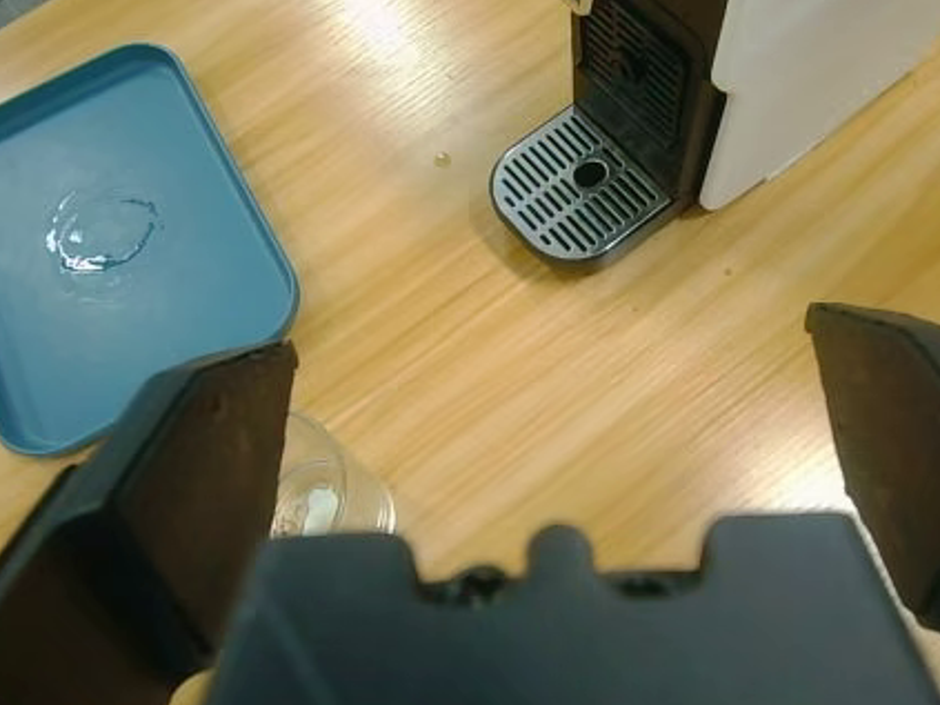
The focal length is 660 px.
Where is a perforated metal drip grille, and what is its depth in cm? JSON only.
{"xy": [567, 190], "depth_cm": 35.5}
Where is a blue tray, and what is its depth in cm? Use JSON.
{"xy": [107, 247], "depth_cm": 37.9}
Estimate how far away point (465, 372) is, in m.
0.35
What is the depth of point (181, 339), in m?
0.36
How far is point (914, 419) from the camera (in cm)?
8.9
